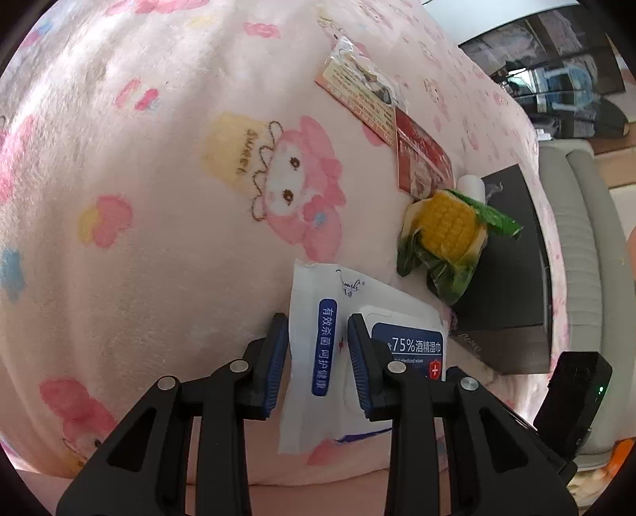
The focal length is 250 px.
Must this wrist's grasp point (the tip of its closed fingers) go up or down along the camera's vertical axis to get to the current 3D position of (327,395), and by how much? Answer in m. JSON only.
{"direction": "down", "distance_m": 0.035}

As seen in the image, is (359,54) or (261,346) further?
(359,54)

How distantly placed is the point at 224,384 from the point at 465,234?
182 mm

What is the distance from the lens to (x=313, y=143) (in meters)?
0.140

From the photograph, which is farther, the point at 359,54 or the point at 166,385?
the point at 359,54

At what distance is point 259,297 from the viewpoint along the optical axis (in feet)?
0.362

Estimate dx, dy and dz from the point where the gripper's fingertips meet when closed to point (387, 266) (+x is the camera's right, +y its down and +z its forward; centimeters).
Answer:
(5.1, -2.9, 3.9)

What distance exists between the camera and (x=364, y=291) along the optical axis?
133mm

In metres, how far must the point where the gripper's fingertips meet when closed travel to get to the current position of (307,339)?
0.019

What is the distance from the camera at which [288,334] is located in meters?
0.109

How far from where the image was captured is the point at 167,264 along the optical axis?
0.281ft

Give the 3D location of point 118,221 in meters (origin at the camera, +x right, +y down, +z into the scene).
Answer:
(-0.079, -0.015, 0.073)

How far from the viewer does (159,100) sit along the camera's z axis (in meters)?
0.082

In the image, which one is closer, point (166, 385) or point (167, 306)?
point (166, 385)

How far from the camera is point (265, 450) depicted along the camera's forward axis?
4.11 inches

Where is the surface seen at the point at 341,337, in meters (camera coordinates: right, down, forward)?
(0.012, 0.039, 0.117)

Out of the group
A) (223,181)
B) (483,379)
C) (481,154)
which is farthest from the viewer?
(481,154)

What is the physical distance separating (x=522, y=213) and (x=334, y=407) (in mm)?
290

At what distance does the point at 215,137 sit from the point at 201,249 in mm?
56

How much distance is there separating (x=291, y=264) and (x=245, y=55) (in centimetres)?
13.9

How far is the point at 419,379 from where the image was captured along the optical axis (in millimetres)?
69

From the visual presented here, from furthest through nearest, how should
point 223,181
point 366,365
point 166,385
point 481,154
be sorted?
point 481,154 → point 223,181 → point 366,365 → point 166,385

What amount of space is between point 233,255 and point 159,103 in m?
0.087

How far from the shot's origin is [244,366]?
0.247 ft

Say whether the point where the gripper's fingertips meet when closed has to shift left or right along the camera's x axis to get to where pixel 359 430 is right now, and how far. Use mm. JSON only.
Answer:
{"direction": "right", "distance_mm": 25}

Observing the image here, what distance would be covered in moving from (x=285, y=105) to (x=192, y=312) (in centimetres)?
12.7

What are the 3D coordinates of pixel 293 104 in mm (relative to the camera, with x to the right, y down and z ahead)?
(-14, -98, 133)
